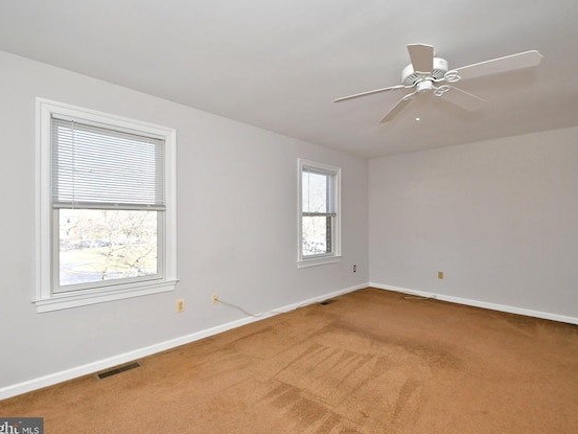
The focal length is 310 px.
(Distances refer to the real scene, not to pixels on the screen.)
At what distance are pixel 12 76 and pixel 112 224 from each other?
1.23 m

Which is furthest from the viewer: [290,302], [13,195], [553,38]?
[290,302]

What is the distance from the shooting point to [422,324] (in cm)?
359

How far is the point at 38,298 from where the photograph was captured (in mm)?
2347

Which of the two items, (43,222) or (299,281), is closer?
(43,222)

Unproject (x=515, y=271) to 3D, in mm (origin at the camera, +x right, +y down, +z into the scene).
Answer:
(3056, 732, 3999)

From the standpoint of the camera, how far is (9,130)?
7.45 feet

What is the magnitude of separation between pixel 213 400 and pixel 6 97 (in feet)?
8.33

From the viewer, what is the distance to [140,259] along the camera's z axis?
2.96m

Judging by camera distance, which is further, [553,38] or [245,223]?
[245,223]

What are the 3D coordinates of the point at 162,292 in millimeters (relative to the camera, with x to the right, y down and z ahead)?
(-1191, 713, 2995)

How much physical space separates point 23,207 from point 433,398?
126 inches

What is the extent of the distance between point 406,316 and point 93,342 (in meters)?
3.37

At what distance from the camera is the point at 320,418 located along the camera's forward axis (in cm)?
193

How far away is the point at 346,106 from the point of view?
303cm

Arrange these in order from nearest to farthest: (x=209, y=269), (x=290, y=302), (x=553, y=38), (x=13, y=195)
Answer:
1. (x=553, y=38)
2. (x=13, y=195)
3. (x=209, y=269)
4. (x=290, y=302)

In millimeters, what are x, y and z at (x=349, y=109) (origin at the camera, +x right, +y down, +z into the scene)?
(619, -1091, 3106)

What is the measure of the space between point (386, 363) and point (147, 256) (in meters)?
2.38

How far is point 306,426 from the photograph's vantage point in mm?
1865

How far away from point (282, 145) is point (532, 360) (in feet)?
11.5

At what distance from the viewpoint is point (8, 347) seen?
2.26 m

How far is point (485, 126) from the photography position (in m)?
3.59

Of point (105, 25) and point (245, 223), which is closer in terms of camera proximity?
point (105, 25)
